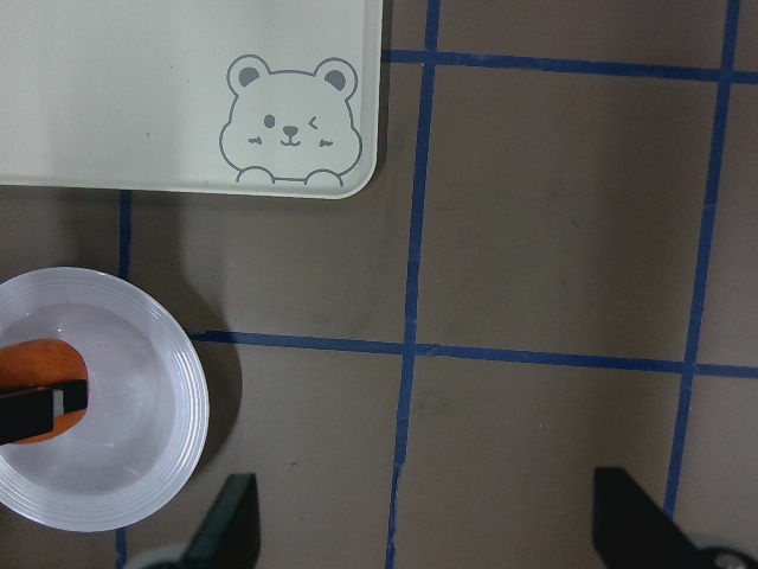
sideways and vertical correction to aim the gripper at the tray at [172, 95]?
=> The move is 18.1 centimeters to the left and 17.7 centimeters up.
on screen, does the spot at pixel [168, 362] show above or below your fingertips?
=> The spot at pixel [168, 362] appears above the fingertips in the photo.
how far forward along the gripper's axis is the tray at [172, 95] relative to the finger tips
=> The tray at [172, 95]: 30.4 centimeters.
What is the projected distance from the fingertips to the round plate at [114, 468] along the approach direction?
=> About 29.6 centimeters, forward only.
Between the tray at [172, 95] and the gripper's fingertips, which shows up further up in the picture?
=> In the picture, the tray at [172, 95] appears further up.
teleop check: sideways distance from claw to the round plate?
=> It comes to 24.1 centimeters to the left.
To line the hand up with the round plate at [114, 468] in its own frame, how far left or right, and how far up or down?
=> To line the gripper up with the round plate at [114, 468] in its own frame, it should move 24.1 centimeters to the left and 13.3 centimeters down.
